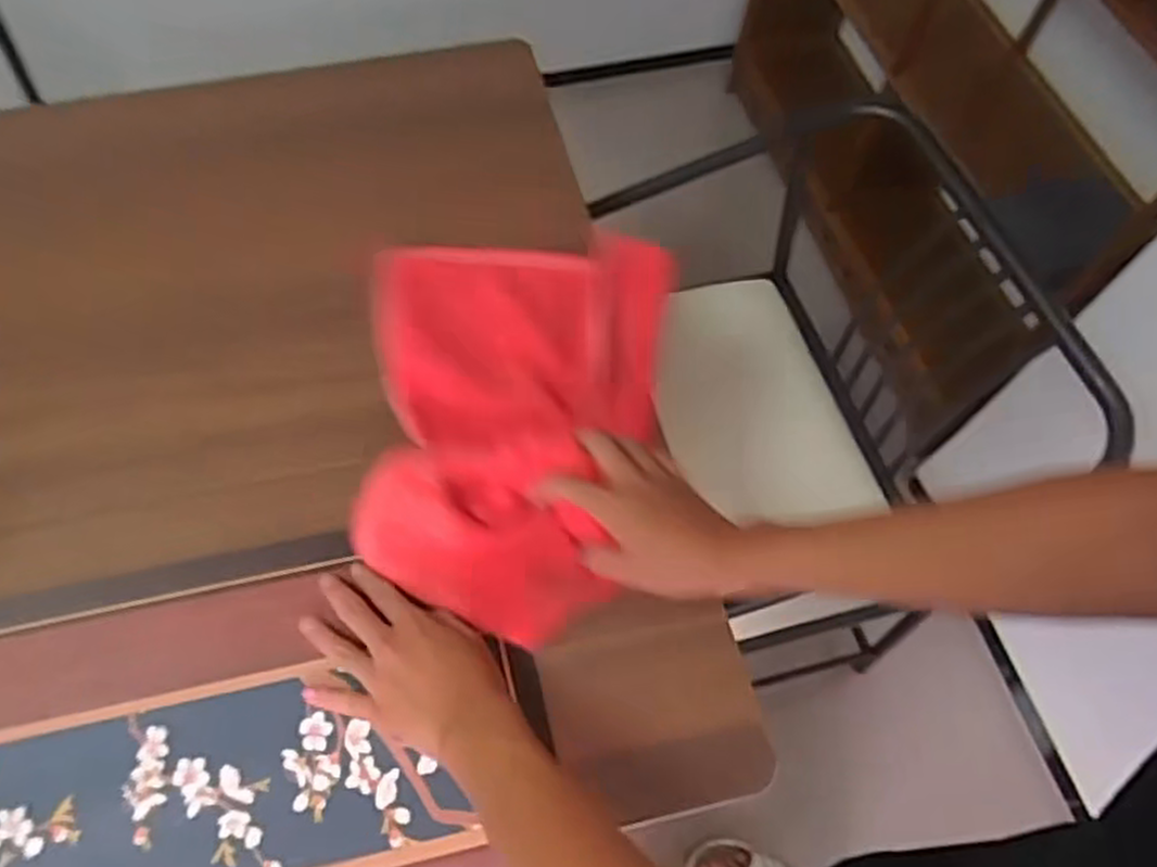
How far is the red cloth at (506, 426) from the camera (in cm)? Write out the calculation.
Edge pixels: (512, 249), (514, 645)
Actual span ≈ 31.7 cm
Span in pixels = √((514 − 512)² + (645 − 249)²) = 396 px
Focal length ≈ 820 px
Distance = focal length × actual span ÷ span in pixels = 820 × 31.7 ÷ 396 = 65.6 cm
